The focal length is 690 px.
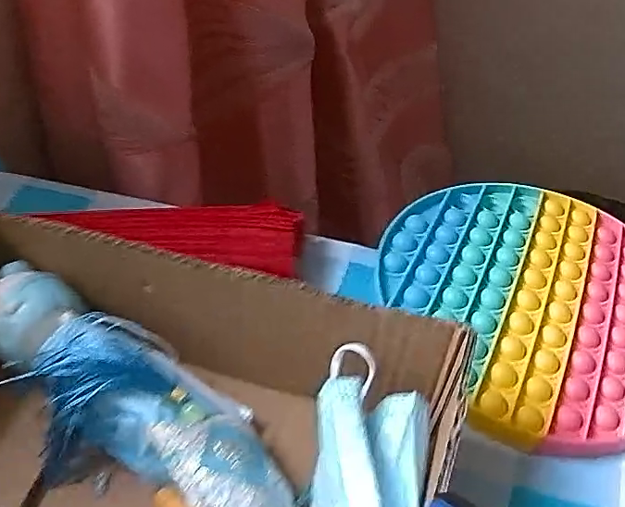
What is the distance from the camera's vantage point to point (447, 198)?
0.42 meters

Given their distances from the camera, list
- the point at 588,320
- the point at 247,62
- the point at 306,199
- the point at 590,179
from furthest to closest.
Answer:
the point at 590,179 → the point at 306,199 → the point at 247,62 → the point at 588,320

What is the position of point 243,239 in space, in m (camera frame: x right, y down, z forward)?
(-0.036, -0.008, 0.364)

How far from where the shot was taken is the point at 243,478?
0.24m

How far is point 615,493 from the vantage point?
28.8cm

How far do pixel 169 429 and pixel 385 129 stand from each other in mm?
635

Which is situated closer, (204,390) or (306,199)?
(204,390)

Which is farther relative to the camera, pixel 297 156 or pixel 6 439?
pixel 297 156

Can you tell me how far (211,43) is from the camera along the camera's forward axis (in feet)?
1.68

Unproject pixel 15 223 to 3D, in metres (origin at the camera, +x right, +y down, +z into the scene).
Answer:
(-0.137, -0.016, 0.299)

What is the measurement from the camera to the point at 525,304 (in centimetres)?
35.8

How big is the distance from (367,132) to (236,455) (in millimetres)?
517

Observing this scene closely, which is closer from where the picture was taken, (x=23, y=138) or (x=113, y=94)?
(x=113, y=94)

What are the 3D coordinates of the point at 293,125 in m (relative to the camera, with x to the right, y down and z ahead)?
(-0.015, -0.110, 0.587)

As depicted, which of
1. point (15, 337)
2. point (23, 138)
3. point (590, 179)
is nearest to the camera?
point (15, 337)

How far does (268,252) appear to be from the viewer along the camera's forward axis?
360mm

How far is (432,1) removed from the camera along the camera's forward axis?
36.38 inches

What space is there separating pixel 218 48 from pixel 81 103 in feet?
0.43

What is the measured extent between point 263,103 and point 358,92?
16.5 centimetres

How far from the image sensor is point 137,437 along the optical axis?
0.853 feet

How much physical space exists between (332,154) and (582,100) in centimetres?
48.4

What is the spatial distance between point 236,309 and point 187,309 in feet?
0.08

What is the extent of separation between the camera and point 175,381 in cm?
27.1
